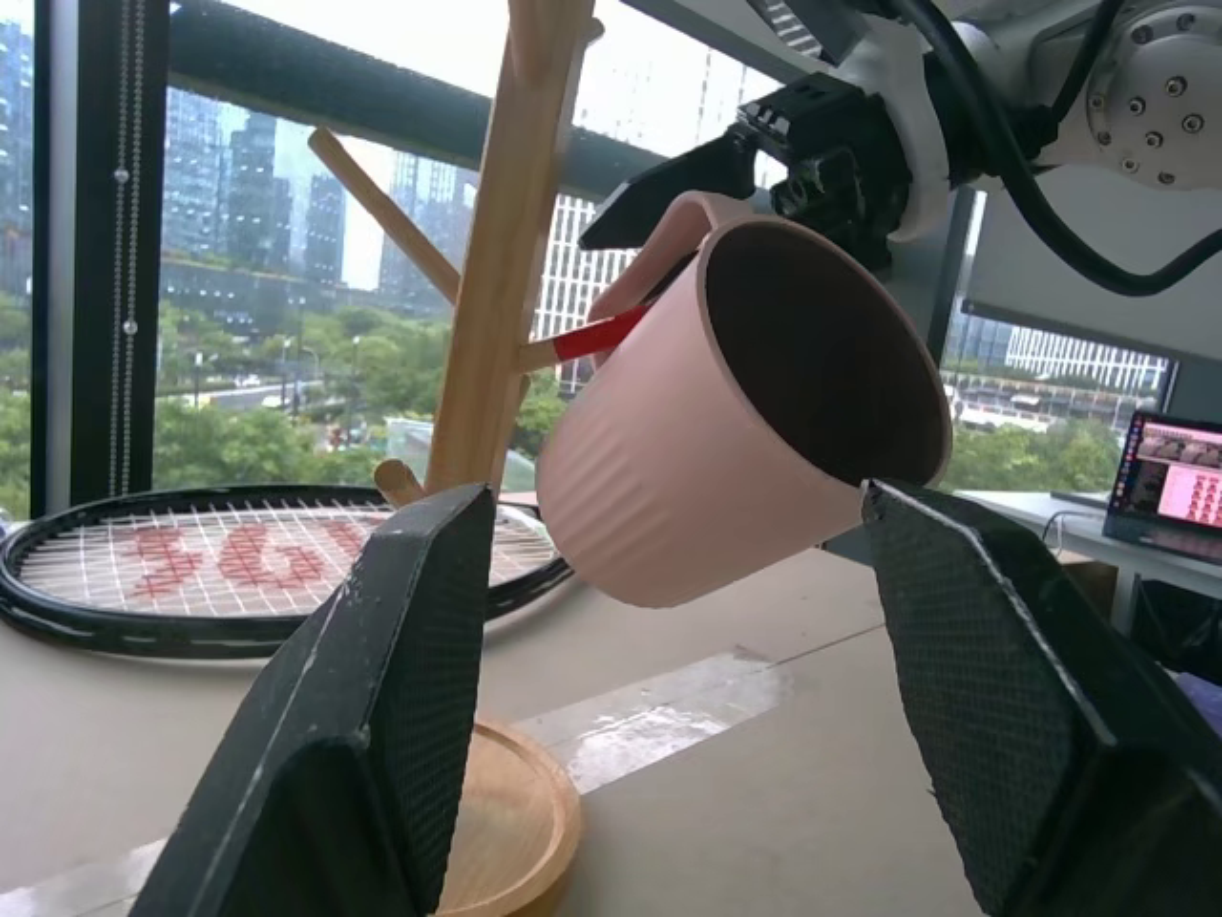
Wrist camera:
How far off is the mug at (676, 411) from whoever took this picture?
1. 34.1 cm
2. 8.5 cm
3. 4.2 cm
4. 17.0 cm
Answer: 4.
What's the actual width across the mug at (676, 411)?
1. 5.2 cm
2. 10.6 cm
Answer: 2.
